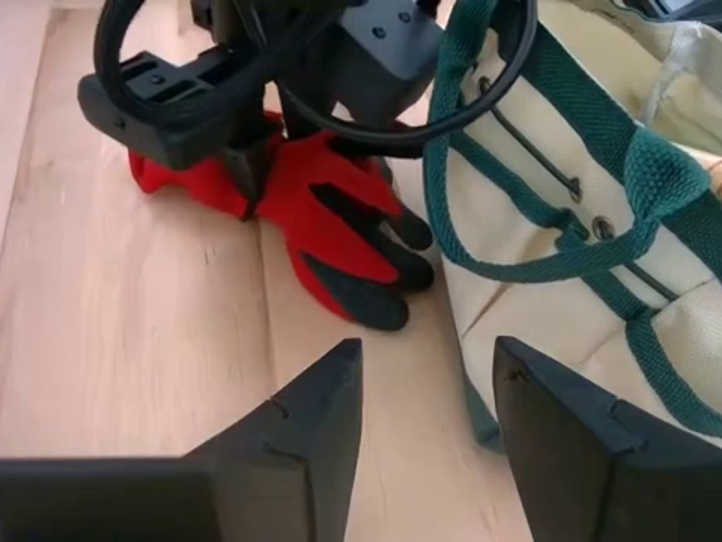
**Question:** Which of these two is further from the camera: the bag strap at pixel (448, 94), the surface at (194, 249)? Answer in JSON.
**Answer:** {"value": "surface at (194, 249)"}

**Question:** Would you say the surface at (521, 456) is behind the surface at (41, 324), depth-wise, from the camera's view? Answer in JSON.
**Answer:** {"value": false}

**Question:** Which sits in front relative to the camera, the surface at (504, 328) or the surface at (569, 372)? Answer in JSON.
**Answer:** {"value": "surface at (569, 372)"}

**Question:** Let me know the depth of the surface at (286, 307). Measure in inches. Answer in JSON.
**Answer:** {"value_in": 10.6}

